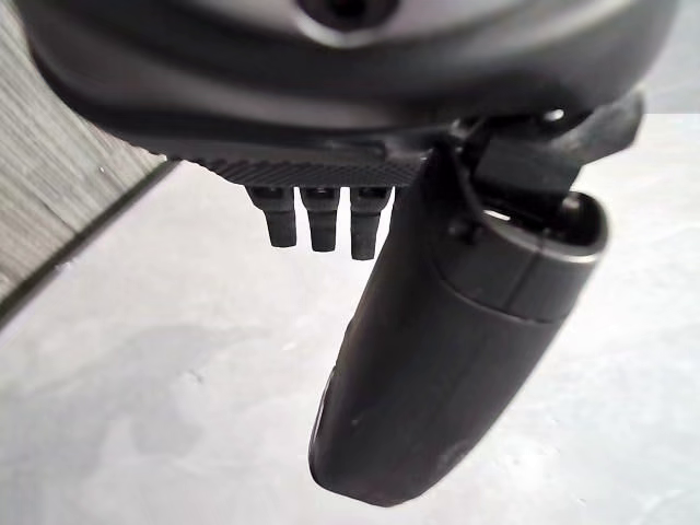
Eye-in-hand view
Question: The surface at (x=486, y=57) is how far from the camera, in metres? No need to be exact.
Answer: I'd say 0.04 m.

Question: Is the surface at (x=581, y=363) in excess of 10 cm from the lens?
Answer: Yes

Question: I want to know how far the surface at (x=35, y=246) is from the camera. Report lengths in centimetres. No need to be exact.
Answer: The depth is 47 cm.

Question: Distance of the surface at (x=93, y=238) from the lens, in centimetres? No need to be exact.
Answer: Close to 50 cm.

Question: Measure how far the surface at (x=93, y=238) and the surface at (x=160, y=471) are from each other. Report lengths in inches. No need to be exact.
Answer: It's about 15 in.

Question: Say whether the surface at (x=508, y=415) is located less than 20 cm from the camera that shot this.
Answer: No

